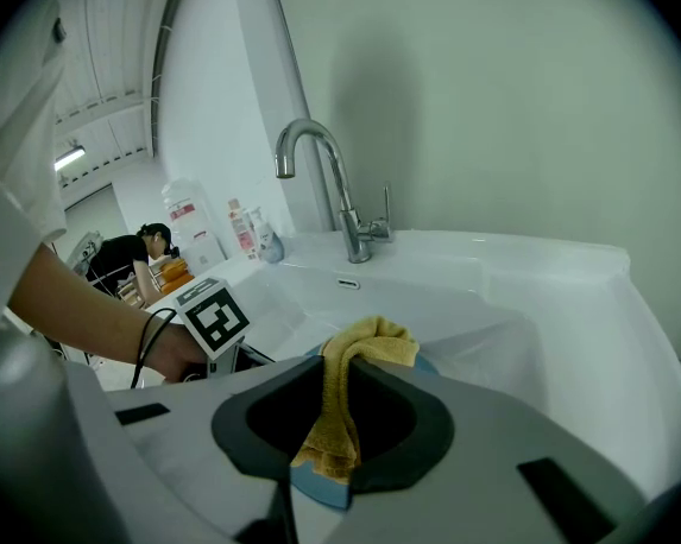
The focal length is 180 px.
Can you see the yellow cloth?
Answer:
yes
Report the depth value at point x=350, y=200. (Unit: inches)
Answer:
12.3 in
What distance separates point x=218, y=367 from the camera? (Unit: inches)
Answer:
6.3 in
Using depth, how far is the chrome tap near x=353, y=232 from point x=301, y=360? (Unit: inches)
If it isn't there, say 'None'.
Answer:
10.7 in
